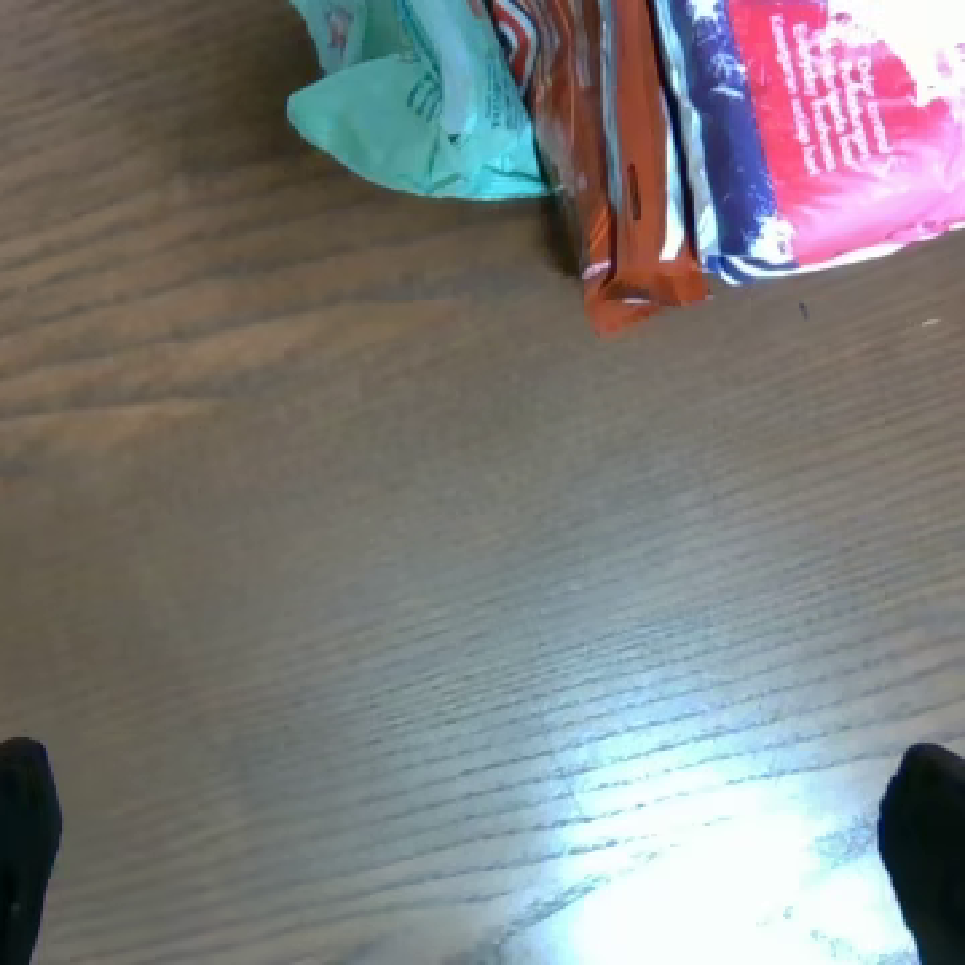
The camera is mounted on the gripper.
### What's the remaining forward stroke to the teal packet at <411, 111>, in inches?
6.8 in

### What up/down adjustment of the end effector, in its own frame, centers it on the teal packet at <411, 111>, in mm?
up 60 mm

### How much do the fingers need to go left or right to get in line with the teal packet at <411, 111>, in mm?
left 12 mm

